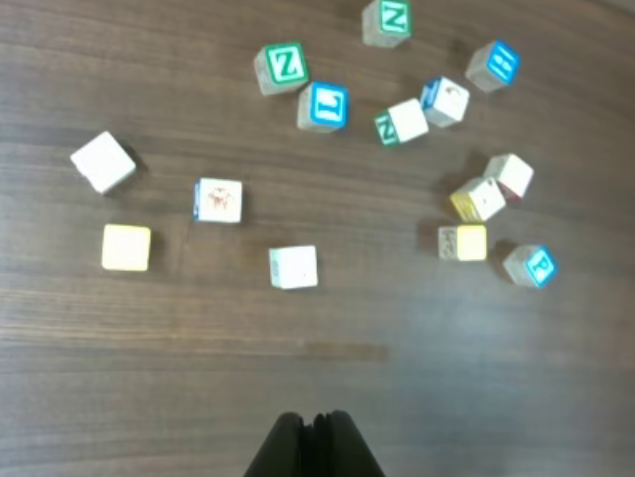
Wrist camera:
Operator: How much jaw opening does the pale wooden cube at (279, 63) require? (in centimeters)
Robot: 3.8 cm
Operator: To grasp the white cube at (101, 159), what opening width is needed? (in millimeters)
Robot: 31 mm
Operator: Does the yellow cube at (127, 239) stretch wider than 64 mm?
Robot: no
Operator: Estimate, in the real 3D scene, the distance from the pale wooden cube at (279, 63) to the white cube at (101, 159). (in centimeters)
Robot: 14.8 cm
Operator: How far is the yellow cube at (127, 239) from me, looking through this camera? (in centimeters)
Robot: 35.4 cm
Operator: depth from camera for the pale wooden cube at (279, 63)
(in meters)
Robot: 0.392 m
